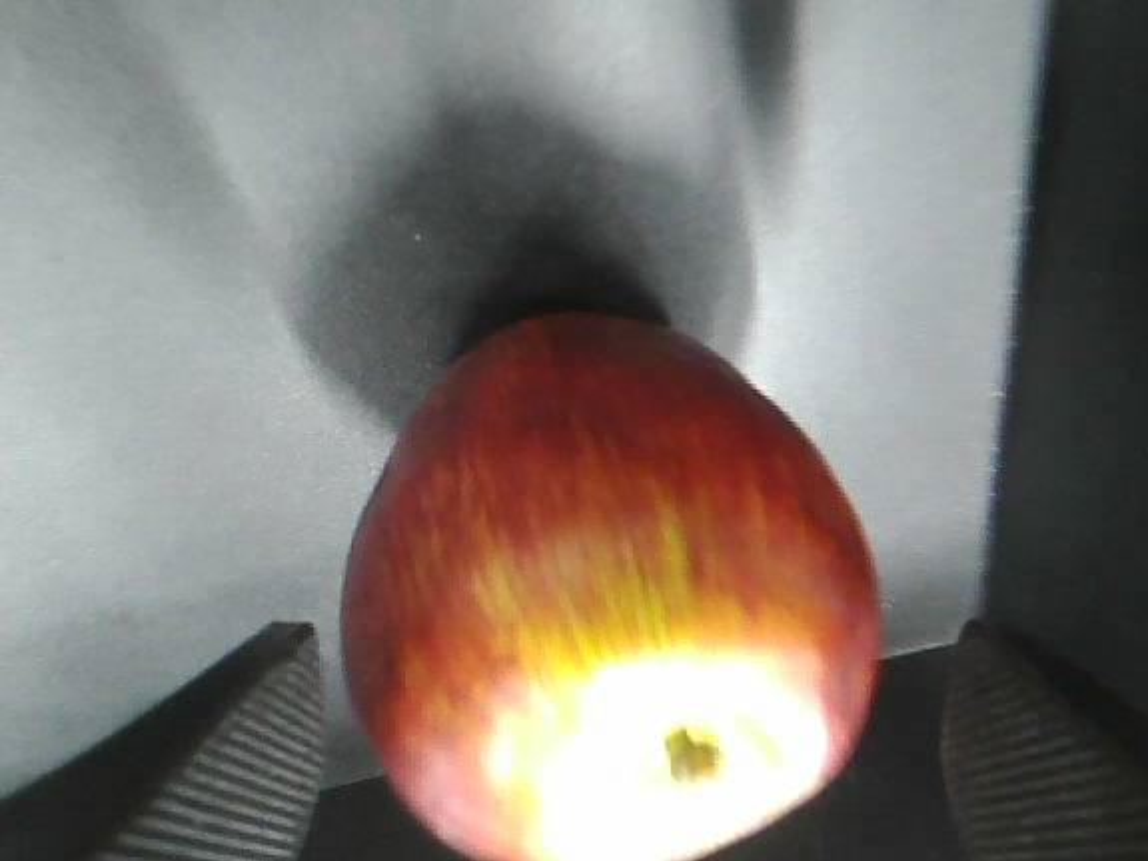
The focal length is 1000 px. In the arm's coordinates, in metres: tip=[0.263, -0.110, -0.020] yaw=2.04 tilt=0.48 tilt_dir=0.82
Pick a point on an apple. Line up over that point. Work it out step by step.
Apple: at (609, 594)
Where the gripper would land: (636, 707)
Gap right in the image ≈ -0.002 m
Gap up in the image ≈ 0.018 m
Image right, in the arm's axes = (cos(yaw), sin(yaw)) = (cos(2.04), sin(2.04)) = (-0.452, 0.892)
Image up, in the arm's axes = (-sin(yaw), cos(yaw)) = (-0.892, -0.452)
Move = gap right × image right + gap up × image up = -0.002 × (-0.452, 0.892) + 0.018 × (-0.892, -0.452) = (-0.015, -0.010) m
New position = tip + move = (0.263, -0.110) + (-0.015, -0.010) = (0.248, -0.120) m
Distance to move = √((-0.015)² + (-0.010)²) = 0.018 m
Lined up to begin with (within 0.02 m)? 0.018 < 0.02, so yes
